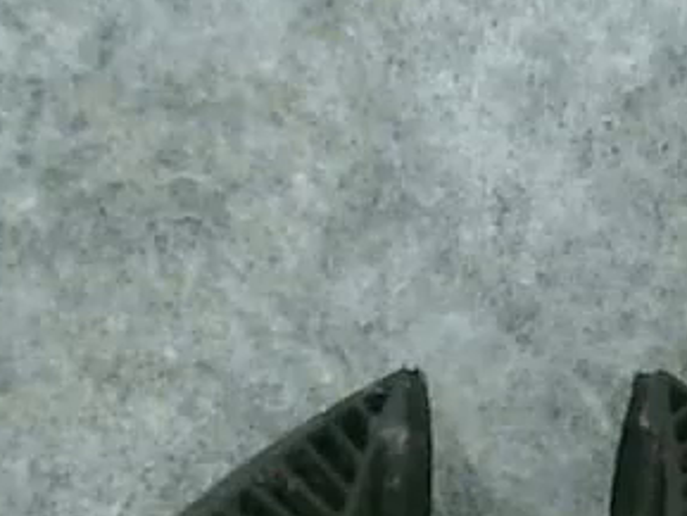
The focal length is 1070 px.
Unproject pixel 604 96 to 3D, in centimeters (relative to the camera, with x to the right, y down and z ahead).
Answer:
(3.3, -2.1, 13.4)

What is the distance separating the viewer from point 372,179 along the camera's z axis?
0.129m

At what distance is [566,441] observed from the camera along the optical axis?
0.132 metres

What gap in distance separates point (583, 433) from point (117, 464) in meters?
0.055

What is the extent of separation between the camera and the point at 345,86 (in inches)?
5.07

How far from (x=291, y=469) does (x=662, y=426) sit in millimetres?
40

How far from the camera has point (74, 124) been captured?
0.124 metres

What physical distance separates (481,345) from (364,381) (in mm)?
15

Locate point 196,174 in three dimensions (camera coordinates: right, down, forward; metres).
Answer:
(-0.016, -0.009, 0.126)

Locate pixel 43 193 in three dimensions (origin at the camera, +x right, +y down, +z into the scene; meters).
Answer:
(-0.032, -0.007, 0.123)

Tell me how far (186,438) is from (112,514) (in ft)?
0.036

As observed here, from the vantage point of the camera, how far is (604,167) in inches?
5.25

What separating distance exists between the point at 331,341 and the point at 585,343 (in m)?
0.032

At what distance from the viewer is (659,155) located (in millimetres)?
135

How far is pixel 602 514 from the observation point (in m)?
0.132

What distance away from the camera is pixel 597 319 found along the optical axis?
0.436 feet

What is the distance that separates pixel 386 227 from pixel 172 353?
0.028m

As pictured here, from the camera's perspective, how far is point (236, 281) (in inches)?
4.98
